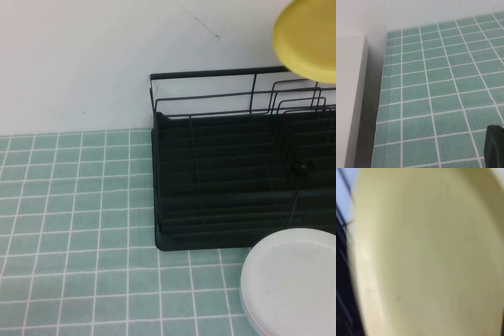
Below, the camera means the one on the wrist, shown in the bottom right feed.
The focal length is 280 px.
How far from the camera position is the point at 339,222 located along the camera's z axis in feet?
1.565

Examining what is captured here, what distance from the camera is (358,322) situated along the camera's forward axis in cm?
46.3

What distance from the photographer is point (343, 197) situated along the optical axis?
1.492 feet

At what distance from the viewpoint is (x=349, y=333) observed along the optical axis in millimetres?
447
